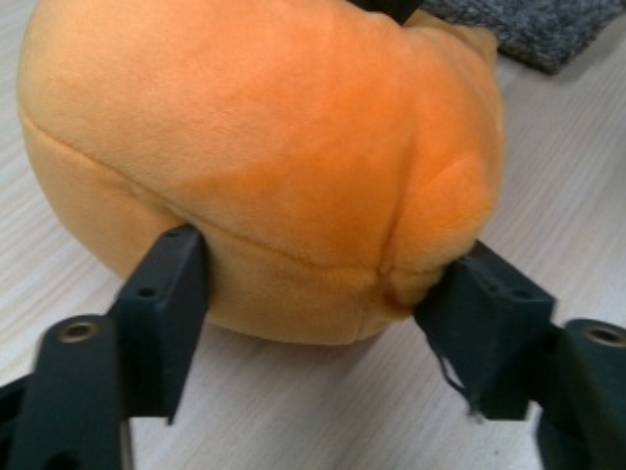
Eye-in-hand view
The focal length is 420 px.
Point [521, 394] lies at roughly 7.9 centimeters from the camera.
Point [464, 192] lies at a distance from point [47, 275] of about 15.8 centimeters.
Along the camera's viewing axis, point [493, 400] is 7.9 centimeters out.
